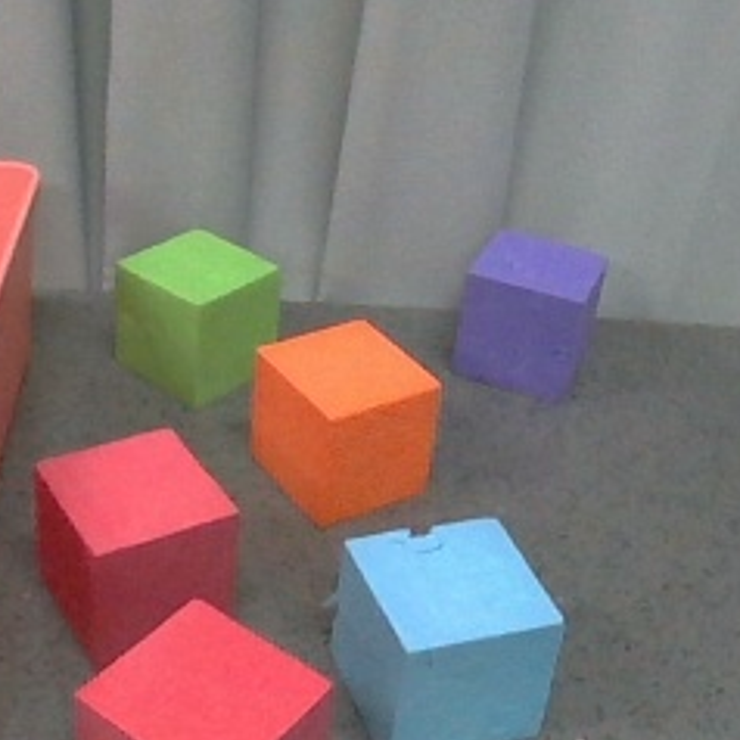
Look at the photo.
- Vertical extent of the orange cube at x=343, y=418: 0.06 meters
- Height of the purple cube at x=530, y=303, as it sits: 0.07 meters
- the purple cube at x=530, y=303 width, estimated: 0.07 meters
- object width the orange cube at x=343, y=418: 0.08 meters
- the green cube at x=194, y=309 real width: 0.08 meters
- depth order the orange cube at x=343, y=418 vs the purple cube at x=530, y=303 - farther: The purple cube
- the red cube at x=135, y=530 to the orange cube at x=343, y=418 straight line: 0.11 meters
